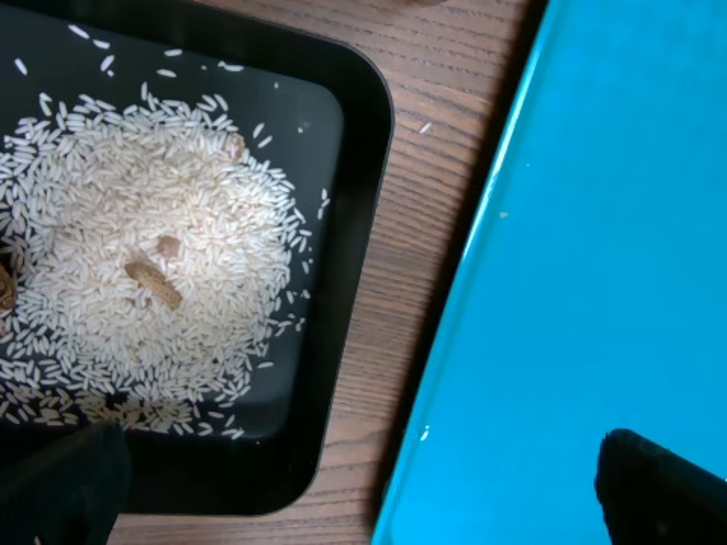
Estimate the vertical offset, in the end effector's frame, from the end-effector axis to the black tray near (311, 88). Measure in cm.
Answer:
5.2 centimeters up
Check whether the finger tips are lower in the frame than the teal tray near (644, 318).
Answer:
yes
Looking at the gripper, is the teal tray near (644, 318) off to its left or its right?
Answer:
right
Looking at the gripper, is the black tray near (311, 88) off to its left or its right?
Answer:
left
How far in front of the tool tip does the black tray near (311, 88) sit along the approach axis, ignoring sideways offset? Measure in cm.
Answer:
14.2 centimeters
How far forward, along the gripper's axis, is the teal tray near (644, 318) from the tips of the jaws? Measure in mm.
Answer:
162 millimeters
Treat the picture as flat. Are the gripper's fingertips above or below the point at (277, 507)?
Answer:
above
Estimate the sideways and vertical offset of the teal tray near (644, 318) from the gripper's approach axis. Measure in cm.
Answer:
15.5 centimeters right / 6.9 centimeters down
